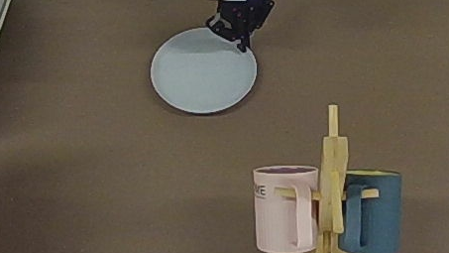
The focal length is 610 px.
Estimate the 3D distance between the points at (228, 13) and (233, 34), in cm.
5.6
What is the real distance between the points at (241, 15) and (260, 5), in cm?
5.3
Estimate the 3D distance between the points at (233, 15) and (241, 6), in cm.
4.0
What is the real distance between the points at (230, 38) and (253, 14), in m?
0.06
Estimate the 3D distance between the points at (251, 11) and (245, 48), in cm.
9.1
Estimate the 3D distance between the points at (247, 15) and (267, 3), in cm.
4.3
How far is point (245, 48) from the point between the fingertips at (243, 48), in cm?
1.4
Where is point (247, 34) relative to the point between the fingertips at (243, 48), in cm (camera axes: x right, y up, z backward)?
1.0, 2.3, 3.7
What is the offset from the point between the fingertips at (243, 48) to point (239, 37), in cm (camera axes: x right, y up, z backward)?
-0.3, 1.7, 4.5
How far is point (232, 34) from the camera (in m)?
1.06
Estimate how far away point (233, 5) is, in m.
0.99
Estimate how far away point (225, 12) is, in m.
1.01
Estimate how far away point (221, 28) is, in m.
1.03
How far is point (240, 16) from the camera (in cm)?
103.1
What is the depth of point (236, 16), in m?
1.03
